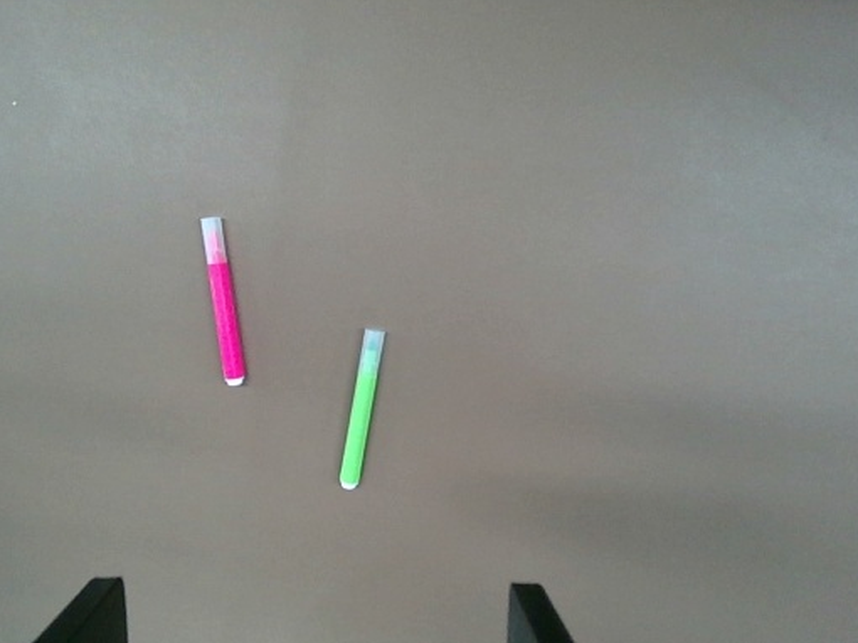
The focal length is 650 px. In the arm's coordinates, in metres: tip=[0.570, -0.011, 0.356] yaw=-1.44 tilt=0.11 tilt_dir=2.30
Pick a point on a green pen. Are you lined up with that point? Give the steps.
Green pen: pixel (372, 337)
Where the gripper would land: (389, 356)
Offset right in the image ≈ -0.013 m
Offset up in the image ≈ 0.016 m
Image right, in the arm's axes = (cos(yaw), sin(yaw)) = (cos(-1.44), sin(-1.44)) = (0.130, -0.991)
Image up, in the arm's axes = (-sin(yaw), cos(yaw)) = (0.991, 0.130)
Move = offset right * image right + offset up * image up = -0.013 * (0.130, -0.991) + 0.016 * (0.991, 0.130) = (0.014, 0.015) m
New position = tip + move = (0.570, -0.011) + (0.014, 0.015) = (0.584, 0.004) m
Length of the move = sqrt(0.014^2 + 0.015^2) = 0.021 m
Lined up (within 0.02 m)? 0.021 >= 0.02, so no
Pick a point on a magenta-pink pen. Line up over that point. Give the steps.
Magenta-pink pen: pixel (226, 324)
Where the gripper would land: (389, 356)
Offset right in the image ≈ -0.128 m
Offset up in the image ≈ 0.027 m
Image right, in the arm's axes = (cos(yaw), sin(yaw)) = (cos(-1.44), sin(-1.44)) = (0.130, -0.991)
Image up, in the arm's axes = (-sin(yaw), cos(yaw)) = (0.991, 0.130)
Move = offset right * image right + offset up * image up = -0.128 * (0.130, -0.991) + 0.027 * (0.991, 0.130) = (0.010, 0.130) m
New position = tip + move = (0.570, -0.011) + (0.010, 0.130) = (0.580, 0.119) m
Length of the move = sqrt(0.010^2 + 0.130^2) = 0.130 m
Already lined up (within 0.02 m)? 0.130 >= 0.02, so no
